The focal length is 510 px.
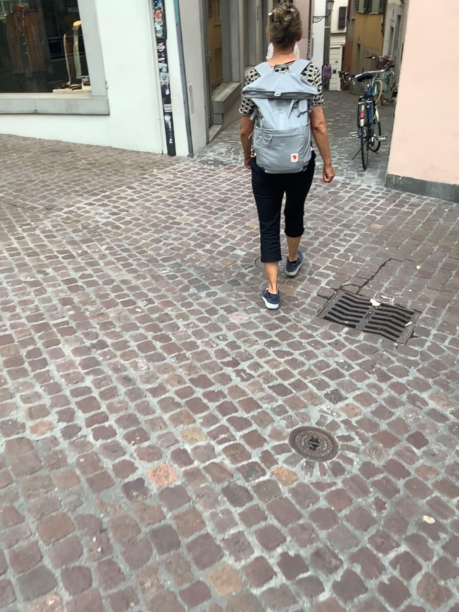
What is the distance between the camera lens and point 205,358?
2.61m

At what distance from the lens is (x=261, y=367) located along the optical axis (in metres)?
2.57

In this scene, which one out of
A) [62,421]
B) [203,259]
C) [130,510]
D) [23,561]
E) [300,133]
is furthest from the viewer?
[203,259]

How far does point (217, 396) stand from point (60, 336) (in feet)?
3.05

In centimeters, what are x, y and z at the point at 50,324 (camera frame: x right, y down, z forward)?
(-97, 10, 279)

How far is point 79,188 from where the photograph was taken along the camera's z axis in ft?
15.8

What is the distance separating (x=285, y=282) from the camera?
3395mm

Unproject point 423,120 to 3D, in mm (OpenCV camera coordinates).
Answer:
(1681, -1606, 4444)

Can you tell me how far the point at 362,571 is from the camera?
1.64 meters

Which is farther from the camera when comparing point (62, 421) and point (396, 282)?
point (396, 282)

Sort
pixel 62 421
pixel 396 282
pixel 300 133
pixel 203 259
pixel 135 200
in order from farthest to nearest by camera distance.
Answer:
pixel 135 200
pixel 203 259
pixel 396 282
pixel 300 133
pixel 62 421

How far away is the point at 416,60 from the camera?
4.29m

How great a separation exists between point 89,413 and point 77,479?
36cm

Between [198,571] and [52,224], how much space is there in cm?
313

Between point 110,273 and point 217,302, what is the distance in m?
0.78

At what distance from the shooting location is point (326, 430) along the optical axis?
7.24 feet

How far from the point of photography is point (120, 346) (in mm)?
2648

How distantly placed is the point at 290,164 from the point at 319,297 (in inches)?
36.7

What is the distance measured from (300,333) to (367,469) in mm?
982

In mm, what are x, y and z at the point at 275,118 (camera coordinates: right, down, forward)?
(229, -930, 2537)

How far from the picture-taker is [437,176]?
4.54 meters

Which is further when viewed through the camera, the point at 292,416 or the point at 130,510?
the point at 292,416

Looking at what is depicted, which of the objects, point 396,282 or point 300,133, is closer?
point 300,133
